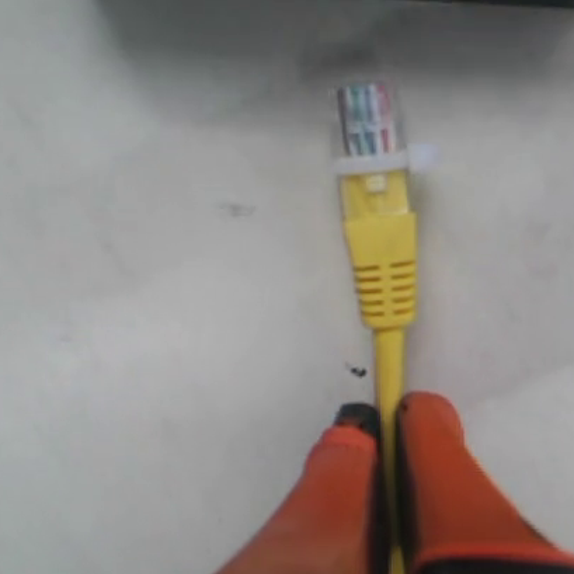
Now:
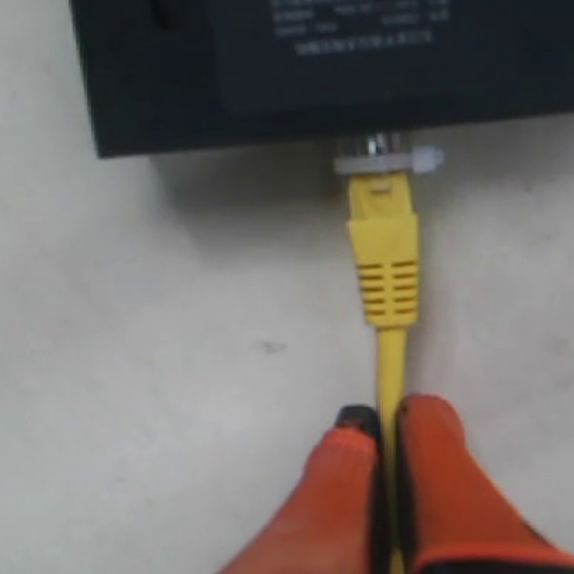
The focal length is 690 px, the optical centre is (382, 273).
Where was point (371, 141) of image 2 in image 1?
moved
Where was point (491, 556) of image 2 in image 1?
on the gripper
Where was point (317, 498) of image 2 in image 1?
on the gripper
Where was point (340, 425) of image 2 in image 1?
on the gripper
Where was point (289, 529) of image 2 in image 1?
on the gripper
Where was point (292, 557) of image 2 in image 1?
on the gripper
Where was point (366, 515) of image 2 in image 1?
on the gripper
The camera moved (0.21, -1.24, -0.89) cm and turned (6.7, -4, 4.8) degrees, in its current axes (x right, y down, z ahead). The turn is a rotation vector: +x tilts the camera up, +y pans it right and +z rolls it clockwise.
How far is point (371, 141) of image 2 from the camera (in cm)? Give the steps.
Same point in image 1: it moved, so can't triangulate
Depth ≈ 11.0 cm
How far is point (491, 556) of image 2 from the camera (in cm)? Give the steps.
Same point in image 1: it moves with the camera, so can't triangulate
Depth ≈ 7.1 cm
